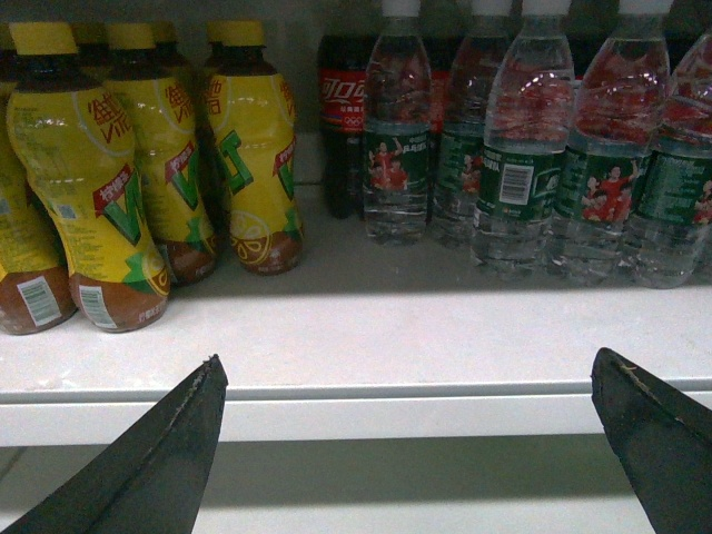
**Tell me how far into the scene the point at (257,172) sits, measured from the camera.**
Roughly 35.5 cm.

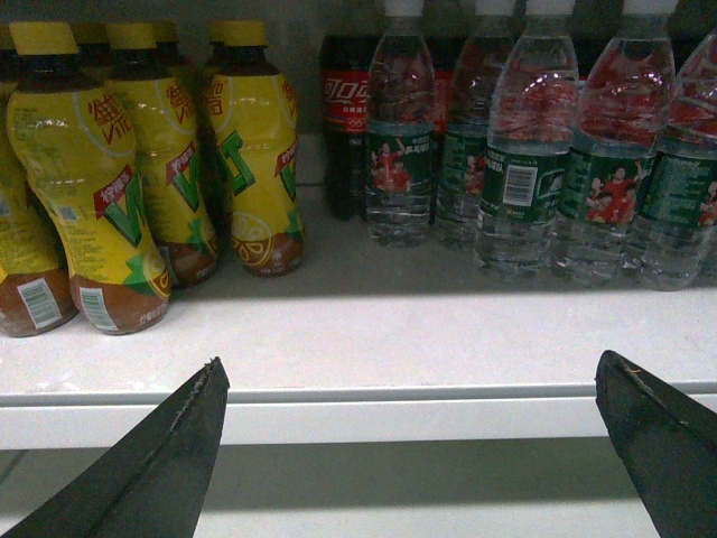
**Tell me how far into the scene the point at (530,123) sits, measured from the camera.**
Roughly 33.5 cm.

